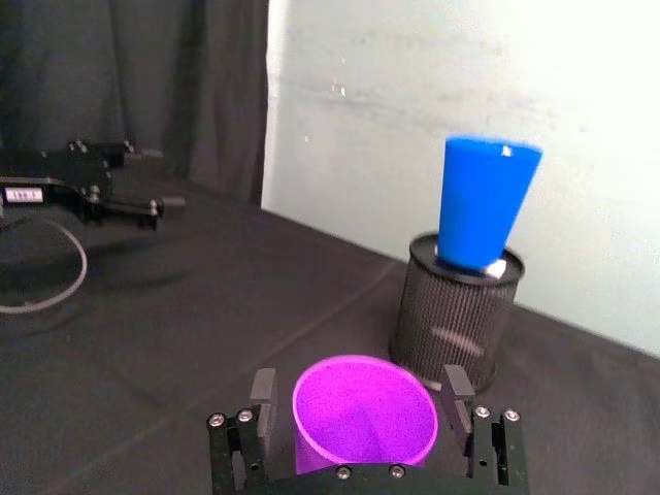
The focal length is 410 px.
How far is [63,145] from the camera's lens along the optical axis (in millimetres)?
713

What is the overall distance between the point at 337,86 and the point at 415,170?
24.7cm

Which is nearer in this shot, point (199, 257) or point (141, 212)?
point (141, 212)

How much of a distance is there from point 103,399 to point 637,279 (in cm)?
73.3

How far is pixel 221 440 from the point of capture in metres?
0.131

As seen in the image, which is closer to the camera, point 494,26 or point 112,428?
point 112,428

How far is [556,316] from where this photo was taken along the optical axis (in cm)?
71.7

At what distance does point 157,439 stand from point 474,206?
0.242 meters

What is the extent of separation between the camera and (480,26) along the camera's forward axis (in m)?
0.667

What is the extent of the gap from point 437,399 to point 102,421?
22.4cm

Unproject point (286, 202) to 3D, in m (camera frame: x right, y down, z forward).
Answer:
(-0.108, -0.115, 1.027)

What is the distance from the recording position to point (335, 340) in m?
0.352

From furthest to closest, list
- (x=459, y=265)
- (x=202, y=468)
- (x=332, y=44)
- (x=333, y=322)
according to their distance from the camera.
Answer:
1. (x=332, y=44)
2. (x=333, y=322)
3. (x=459, y=265)
4. (x=202, y=468)

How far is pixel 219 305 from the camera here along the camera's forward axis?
1.253ft

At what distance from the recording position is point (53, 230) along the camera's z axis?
488 mm

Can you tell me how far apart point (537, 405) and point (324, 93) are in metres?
0.752

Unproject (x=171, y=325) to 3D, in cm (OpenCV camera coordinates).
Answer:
(-13.4, 6.6, 34.5)

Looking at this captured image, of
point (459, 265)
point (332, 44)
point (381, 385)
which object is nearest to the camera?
point (381, 385)

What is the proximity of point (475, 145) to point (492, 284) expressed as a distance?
0.334 ft

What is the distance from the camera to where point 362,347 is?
1.142 ft

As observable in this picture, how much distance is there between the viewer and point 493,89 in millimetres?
680

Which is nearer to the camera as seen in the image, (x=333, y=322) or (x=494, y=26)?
(x=333, y=322)

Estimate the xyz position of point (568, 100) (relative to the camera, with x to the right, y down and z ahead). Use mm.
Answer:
(370, -228, 622)
